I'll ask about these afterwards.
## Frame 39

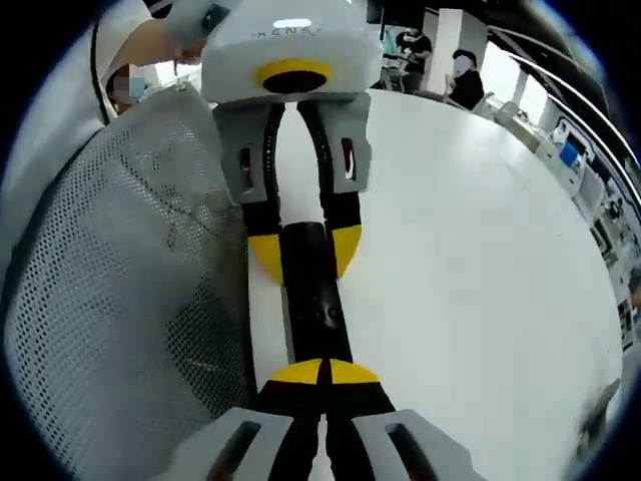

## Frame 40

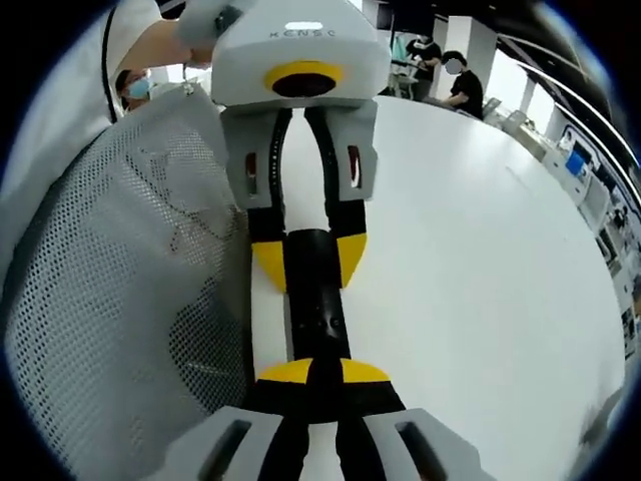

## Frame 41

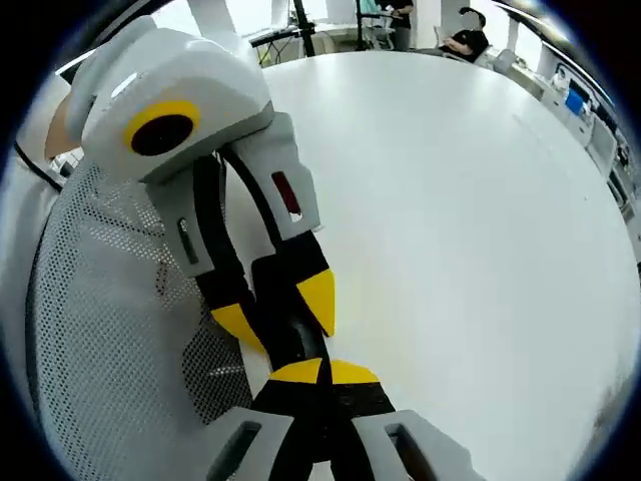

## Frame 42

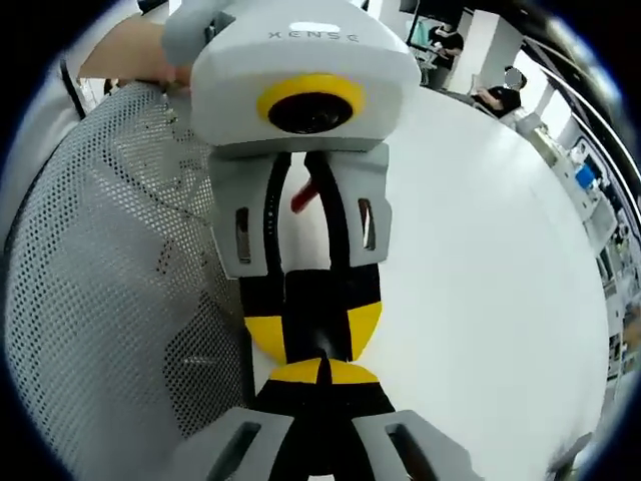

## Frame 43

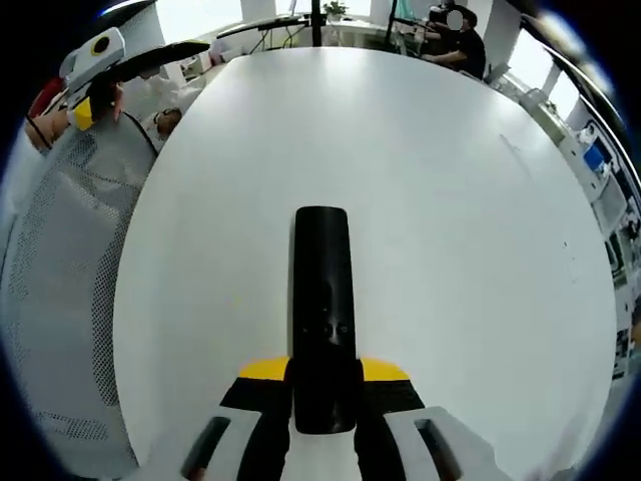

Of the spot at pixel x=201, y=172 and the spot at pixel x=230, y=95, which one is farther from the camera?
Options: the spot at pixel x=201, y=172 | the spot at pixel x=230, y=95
the spot at pixel x=230, y=95

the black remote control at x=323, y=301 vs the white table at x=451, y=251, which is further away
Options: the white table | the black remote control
the white table

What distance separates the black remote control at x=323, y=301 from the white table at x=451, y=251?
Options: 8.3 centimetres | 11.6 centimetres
11.6 centimetres

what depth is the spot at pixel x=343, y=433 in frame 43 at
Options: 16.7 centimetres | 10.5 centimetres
10.5 centimetres

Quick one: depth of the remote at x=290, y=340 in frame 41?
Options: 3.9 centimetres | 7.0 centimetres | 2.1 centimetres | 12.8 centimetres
12.8 centimetres

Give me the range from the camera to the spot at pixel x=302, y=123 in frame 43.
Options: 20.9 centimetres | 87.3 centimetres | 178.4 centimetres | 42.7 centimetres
20.9 centimetres

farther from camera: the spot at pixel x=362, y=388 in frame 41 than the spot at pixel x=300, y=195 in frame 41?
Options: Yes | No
No

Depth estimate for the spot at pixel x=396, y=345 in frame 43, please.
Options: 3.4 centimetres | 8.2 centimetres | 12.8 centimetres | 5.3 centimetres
12.8 centimetres

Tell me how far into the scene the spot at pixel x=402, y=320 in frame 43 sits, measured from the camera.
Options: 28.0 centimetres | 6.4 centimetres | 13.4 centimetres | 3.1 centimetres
13.4 centimetres

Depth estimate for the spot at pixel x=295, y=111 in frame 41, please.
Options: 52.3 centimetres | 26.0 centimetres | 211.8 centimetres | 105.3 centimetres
26.0 centimetres

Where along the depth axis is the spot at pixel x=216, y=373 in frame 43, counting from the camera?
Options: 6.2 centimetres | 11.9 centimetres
11.9 centimetres

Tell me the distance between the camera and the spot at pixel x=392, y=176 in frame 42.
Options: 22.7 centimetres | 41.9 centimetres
22.7 centimetres

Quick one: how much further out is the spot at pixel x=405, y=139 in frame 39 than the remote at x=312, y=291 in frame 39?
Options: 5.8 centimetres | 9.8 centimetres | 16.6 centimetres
16.6 centimetres

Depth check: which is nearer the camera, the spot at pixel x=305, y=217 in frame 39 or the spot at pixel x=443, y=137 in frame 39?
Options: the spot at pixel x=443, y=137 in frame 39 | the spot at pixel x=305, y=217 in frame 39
the spot at pixel x=305, y=217 in frame 39

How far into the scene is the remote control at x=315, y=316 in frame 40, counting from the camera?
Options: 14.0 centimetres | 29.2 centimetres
14.0 centimetres

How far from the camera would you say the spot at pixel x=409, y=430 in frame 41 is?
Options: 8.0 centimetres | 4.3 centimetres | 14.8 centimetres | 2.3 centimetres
4.3 centimetres

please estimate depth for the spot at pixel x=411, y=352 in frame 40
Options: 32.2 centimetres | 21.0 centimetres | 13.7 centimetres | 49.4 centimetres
13.7 centimetres

